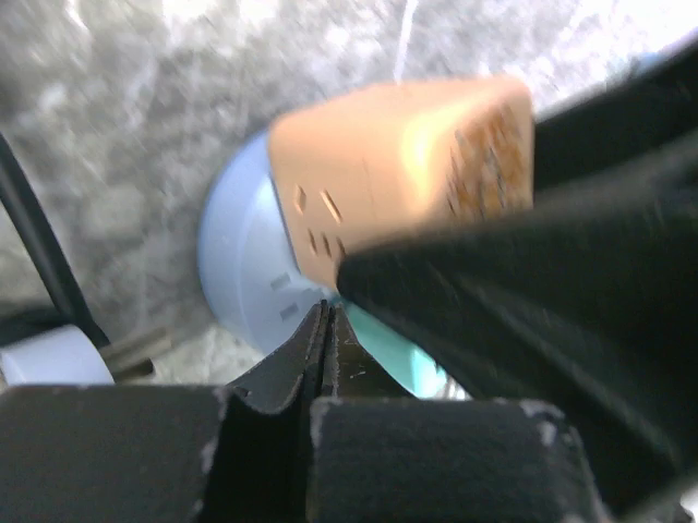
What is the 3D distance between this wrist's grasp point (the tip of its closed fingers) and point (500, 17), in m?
0.201

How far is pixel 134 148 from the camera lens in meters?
0.132

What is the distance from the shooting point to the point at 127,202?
0.134 meters

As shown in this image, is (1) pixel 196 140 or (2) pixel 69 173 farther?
(1) pixel 196 140

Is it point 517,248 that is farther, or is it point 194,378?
point 194,378

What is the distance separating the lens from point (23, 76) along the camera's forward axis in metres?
0.110

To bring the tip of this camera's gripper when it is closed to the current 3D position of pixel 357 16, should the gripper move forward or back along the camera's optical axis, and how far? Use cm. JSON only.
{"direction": "forward", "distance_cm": 2.4}

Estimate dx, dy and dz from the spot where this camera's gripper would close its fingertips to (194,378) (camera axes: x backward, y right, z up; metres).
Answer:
(-0.020, -0.055, -0.028)

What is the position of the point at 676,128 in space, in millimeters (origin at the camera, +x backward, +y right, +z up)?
(-112, 87, 36)

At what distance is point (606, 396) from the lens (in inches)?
2.95

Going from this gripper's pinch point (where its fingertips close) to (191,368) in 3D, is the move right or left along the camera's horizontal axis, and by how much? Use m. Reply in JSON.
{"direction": "left", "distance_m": 0.055}

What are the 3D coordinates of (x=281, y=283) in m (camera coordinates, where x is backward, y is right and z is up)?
(-0.140, -0.021, -0.006)

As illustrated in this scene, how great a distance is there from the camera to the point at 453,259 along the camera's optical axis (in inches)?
3.36

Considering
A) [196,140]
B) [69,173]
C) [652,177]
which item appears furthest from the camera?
[196,140]

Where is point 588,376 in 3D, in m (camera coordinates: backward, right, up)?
(-0.077, 0.044, -0.020)

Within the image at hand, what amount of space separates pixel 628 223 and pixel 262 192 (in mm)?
95

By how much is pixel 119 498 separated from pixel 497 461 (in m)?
0.026

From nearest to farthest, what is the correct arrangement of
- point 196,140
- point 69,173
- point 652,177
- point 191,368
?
point 652,177 → point 69,173 → point 196,140 → point 191,368

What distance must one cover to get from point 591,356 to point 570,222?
27mm

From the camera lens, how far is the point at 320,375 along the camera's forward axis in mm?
87

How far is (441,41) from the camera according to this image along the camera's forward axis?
21.1cm

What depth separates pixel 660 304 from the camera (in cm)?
6.6

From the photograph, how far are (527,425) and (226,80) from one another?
14.6 cm

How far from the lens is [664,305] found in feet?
0.217

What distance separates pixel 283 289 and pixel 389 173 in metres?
0.063

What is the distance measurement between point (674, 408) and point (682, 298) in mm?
21

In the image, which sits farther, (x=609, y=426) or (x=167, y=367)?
(x=167, y=367)
